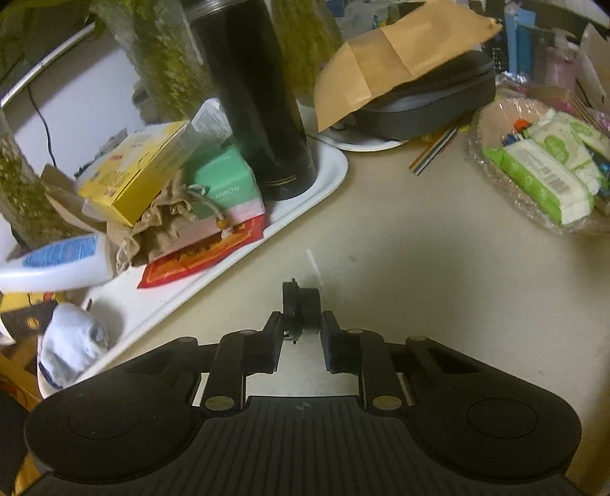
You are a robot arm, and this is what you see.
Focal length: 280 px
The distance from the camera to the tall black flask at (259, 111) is 8.4 in.
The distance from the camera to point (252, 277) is 9.0 in.
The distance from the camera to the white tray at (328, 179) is 10.3 in.
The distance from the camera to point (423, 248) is 8.0 in.
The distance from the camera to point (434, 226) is 8.4 in.
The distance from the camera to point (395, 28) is 8.7 in.
